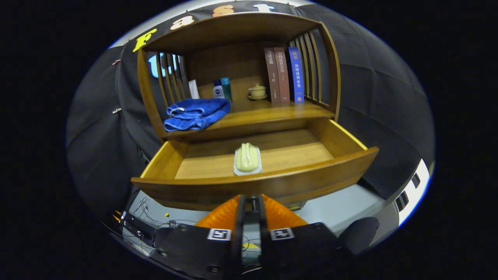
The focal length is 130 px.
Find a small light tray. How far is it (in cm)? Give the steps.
Position in the image: (238, 169)
Endpoints: (234, 160), (260, 157)
Span in pixels = sqrt((260 - 234)^2 + (160 - 157)^2) = 26 px
Actual span ≈ 6.7 cm
Distance from the camera = focal length * actual span / span in pixels = 130 * 6.7 / 26 = 33.5 cm
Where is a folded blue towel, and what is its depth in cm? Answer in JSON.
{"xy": [195, 112], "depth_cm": 33.0}
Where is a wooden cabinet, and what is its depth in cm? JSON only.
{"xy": [241, 77], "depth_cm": 53.3}
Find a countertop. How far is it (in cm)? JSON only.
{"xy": [280, 111], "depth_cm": 36.8}
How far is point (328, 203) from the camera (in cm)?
70.8
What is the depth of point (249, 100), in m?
0.538
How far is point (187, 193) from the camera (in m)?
0.177
